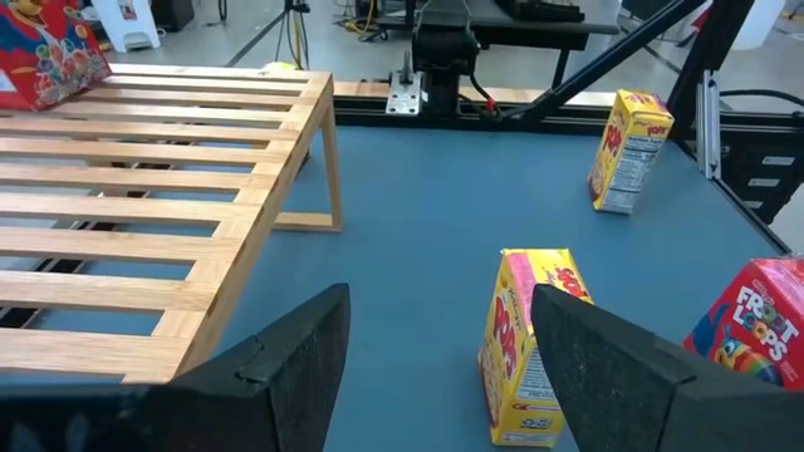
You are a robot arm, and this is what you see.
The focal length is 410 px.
<question>Sweeping sideways from the photo's centre, which direction gets you to the edge without ever passing the red box at 746,333, left or right?</question>
<answer>Left</answer>
<question>If the left and right halves of the photo were swapped, would the part of the wooden rack at 160,108 end up in the left half?</question>
<answer>No</answer>
<question>Suppose the image is cut down the middle and the two halves trade places. Would the part of the red box at 746,333 then sit in the right-hand half?</question>
<answer>No</answer>
